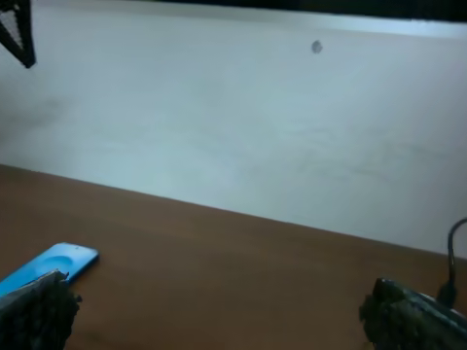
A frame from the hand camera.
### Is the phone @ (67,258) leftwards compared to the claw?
Yes

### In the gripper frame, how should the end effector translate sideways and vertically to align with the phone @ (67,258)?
Left by 21.8cm, down by 21.8cm

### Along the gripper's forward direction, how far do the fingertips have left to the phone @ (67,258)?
~27.7cm

